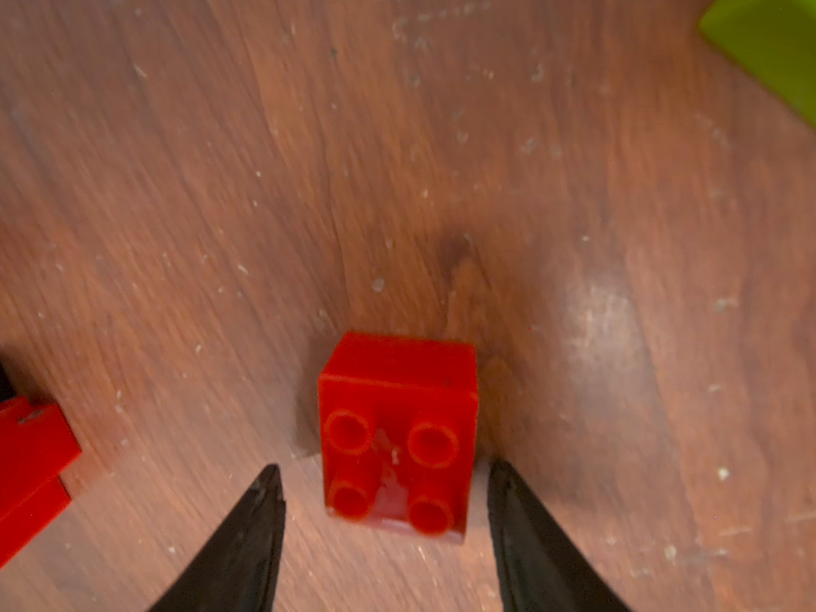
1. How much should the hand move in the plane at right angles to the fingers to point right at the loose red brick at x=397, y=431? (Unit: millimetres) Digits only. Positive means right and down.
+1, -25
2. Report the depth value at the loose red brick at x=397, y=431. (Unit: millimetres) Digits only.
79
